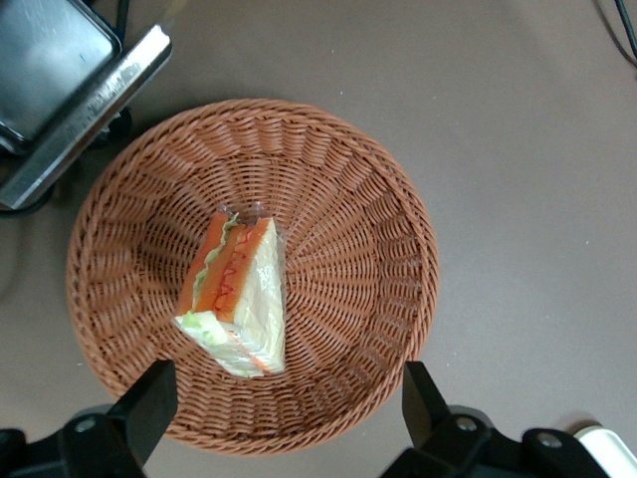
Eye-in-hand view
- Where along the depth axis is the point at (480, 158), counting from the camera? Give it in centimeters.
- 37.4 cm
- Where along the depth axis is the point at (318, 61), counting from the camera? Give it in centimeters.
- 33.9 cm
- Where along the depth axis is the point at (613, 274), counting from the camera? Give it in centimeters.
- 41.6 cm
